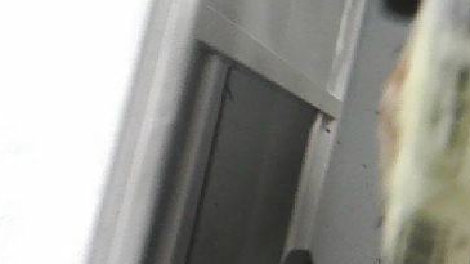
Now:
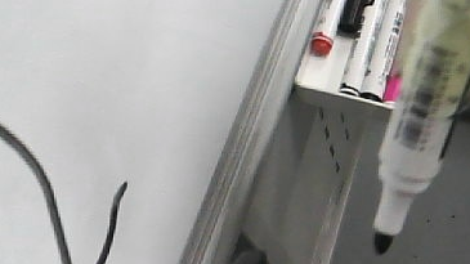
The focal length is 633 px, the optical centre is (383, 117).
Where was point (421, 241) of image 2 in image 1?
hidden
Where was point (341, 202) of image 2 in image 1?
[356, 5]
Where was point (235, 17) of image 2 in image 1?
out of view
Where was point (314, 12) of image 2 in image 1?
out of view
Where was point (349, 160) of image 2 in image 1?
out of view
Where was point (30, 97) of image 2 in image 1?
out of view
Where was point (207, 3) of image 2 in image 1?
out of view
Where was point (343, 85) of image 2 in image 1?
out of view
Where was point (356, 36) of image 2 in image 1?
out of view
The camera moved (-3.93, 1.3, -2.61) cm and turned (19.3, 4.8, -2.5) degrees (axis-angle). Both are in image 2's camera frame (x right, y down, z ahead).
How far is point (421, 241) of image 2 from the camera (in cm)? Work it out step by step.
Same point in image 1: hidden, so can't triangulate
Estimated depth ≈ 110.6 cm
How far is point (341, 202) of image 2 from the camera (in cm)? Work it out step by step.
Same point in image 1: (356, 5)
Lens distortion: small
With the camera's turn undone = (356, 5) rotated by (-19.3, -4.8, 2.5) degrees = (302, 218)
Shift in x = 302 - 341 = -39 px
Pixels from centre = 302 - 383 = -81 px
Depth = (focal length · move right - pixels from centre · move ahead) / shift = (633 · (-3.93) - (-81) · (-2.61)) / (-39) = (-2487.69 - 211.41) / (-39) = -2699.1 / (-39) = 69.2 cm
